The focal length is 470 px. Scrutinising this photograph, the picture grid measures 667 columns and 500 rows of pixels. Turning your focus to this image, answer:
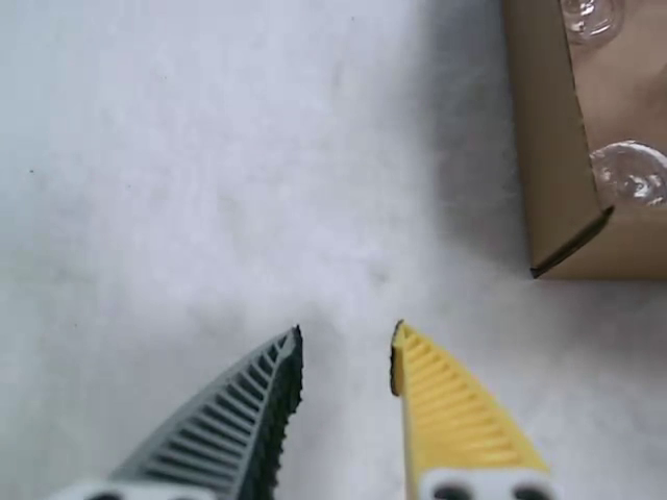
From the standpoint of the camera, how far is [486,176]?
0.171 meters

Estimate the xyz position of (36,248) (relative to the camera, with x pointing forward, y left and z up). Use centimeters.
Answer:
(16.6, 10.0, -0.1)

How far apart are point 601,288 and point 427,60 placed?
10.1 cm

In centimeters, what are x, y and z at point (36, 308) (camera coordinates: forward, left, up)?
(16.2, 9.7, -2.1)

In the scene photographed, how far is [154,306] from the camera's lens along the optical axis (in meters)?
0.159

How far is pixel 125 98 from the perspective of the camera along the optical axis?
178 mm

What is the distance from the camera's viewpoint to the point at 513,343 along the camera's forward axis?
0.515 ft

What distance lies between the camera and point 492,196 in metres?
0.169

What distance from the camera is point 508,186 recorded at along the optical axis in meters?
0.170

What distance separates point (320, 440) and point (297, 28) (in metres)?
0.147

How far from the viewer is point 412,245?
16.5 cm

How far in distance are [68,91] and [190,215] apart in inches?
2.68

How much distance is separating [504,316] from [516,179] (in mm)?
49

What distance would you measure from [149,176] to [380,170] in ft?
0.275

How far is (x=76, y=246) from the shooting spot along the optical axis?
0.167 meters

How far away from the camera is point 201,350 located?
15.6 cm

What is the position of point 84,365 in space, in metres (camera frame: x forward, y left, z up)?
(0.155, 0.078, -0.039)

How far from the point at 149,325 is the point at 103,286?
2.2 cm
